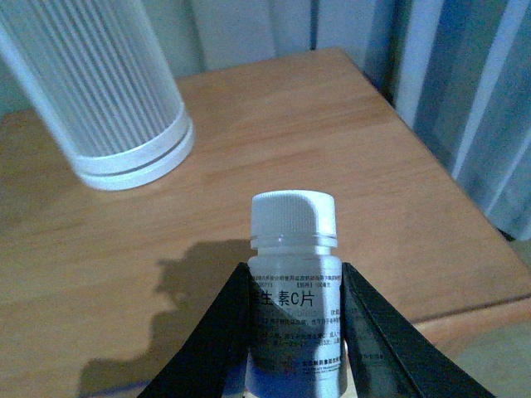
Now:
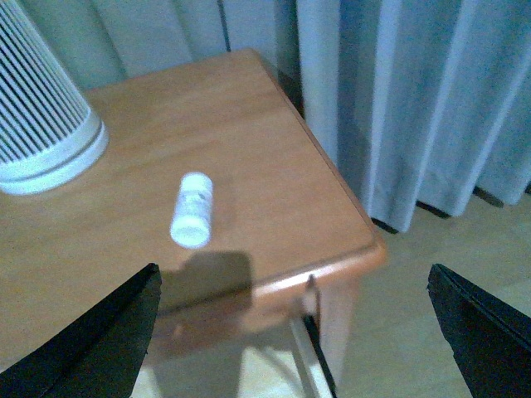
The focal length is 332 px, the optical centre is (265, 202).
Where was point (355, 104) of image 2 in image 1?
[442, 115]
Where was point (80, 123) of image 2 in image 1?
[175, 119]
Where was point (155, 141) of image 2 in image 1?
[246, 142]
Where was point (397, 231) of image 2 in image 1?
hidden
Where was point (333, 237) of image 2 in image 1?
[484, 276]
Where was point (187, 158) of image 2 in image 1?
[287, 165]
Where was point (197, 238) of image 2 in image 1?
hidden
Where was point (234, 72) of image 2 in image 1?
[323, 72]
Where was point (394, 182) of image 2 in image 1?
hidden
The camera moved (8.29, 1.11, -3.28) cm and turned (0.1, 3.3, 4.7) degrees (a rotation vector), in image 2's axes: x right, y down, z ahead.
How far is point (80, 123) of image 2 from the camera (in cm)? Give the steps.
Same point in image 1: (175, 119)
Lens distortion: small
With the camera's turn undone = (175, 119) rotated by (-0.1, -3.3, -4.7) degrees = (148, 127)
Disparity in x = 148 - 80 = 68 px
Pixels from centre = 148 - 265 = -117 px
Depth = (focal length * move right - pixels from centre * move ahead) / disparity = (332 * 8.29 - (-117) * (-3.28)) / 68 = (2752.28 - 383.76) / 68 = 2368.52 / 68 = 34.8 cm
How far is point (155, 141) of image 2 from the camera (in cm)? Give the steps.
Same point in image 1: (246, 142)
Lens distortion: small
With the camera's turn undone = (246, 142) rotated by (-0.1, -3.3, -4.7) degrees = (222, 145)
Disparity in x = 222 - 155 = 67 px
Pixels from centre = 222 - 265 = -43 px
Depth = (focal length * move right - pixels from centre * move ahead) / disparity = (332 * 8.29 - (-43) * (-3.28)) / 67 = (2752.28 - 141.04) / 67 = 2611.24 / 67 = 39.0 cm
